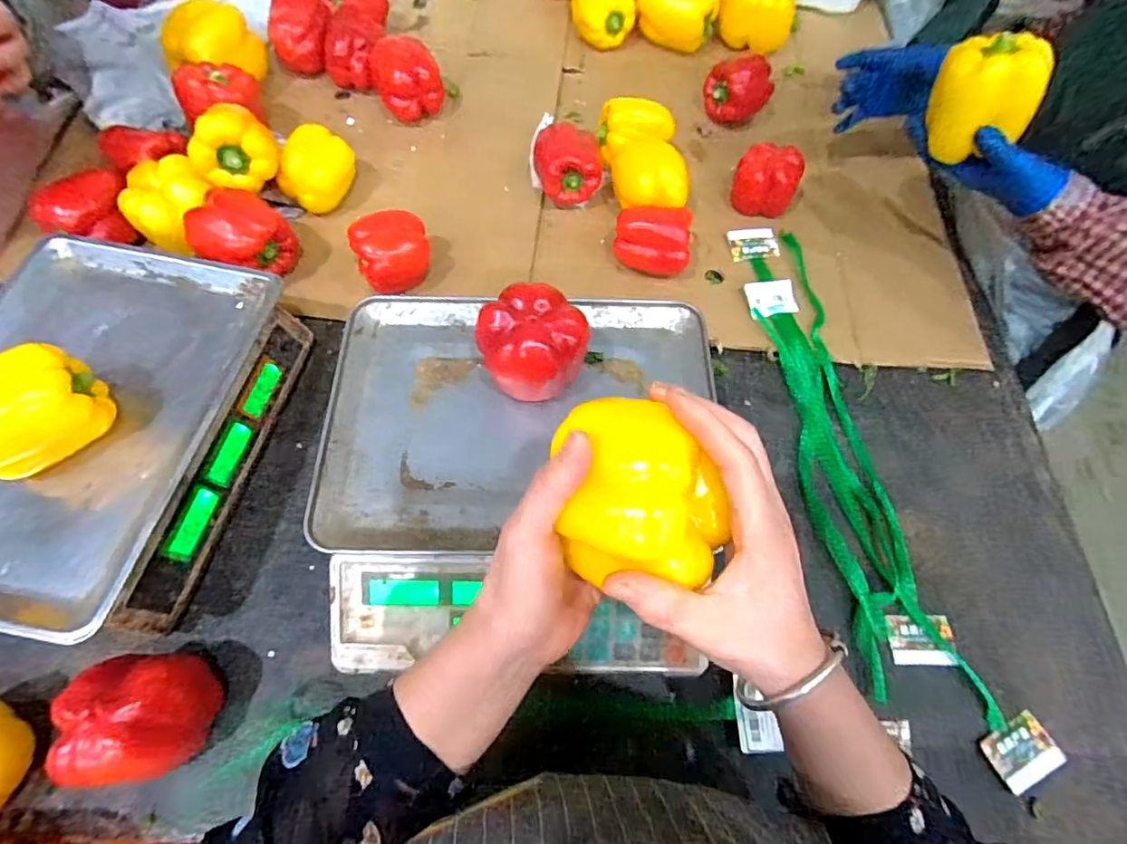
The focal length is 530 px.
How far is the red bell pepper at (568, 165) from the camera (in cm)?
66.8
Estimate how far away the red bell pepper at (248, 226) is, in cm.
59.1
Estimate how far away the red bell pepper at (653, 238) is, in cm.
62.9
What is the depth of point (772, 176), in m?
0.645
